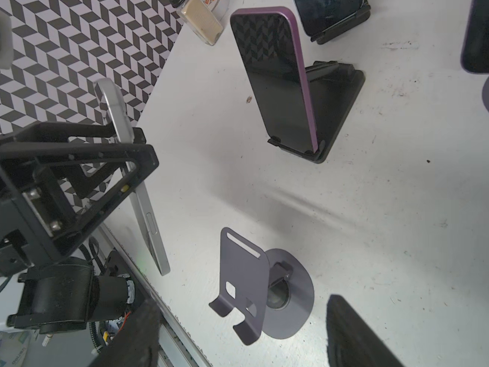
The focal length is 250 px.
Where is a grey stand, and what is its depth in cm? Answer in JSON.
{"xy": [257, 279], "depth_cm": 20.0}
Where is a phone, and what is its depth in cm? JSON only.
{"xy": [264, 28], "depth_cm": 20.2}
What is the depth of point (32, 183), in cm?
12.9
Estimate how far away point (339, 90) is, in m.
0.30
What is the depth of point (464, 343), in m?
0.18
